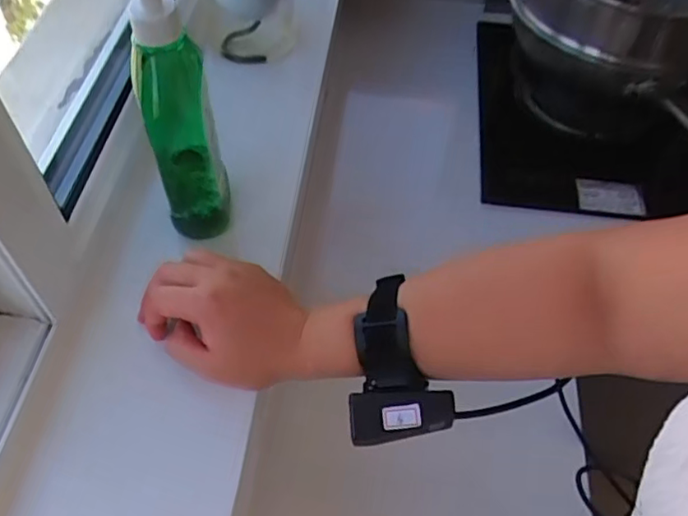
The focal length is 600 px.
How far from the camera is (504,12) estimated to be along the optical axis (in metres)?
0.967

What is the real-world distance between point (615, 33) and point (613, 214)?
22.5 cm

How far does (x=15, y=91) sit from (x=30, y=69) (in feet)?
0.106

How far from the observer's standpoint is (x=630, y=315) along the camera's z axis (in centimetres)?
34.5

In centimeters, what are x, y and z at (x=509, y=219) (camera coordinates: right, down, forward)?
(22.0, -5.1, 80.7)

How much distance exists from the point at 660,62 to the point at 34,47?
28.70 inches

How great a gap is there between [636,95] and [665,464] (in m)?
0.574

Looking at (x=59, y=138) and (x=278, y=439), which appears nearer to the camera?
(x=59, y=138)

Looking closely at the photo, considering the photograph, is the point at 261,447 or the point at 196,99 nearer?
the point at 196,99

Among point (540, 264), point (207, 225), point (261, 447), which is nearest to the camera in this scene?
point (540, 264)

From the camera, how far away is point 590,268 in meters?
0.358

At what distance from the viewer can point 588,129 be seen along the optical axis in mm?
847

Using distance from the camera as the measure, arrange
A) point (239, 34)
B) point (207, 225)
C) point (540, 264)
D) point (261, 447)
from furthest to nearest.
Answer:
point (239, 34) > point (261, 447) > point (207, 225) > point (540, 264)

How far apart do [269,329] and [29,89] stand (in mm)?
472

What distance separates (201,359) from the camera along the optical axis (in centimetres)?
40.4

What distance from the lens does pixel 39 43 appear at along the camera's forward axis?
2.265ft

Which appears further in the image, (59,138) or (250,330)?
(59,138)

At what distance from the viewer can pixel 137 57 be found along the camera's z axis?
0.374 m

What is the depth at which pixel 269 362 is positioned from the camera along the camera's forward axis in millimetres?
409

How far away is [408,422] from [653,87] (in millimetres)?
536

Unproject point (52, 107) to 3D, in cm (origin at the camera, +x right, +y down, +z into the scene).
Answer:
(-31.0, -16.0, 61.6)

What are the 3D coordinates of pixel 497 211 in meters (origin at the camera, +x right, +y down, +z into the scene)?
(0.202, -0.061, 0.796)

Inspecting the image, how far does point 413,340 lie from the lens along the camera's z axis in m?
0.396
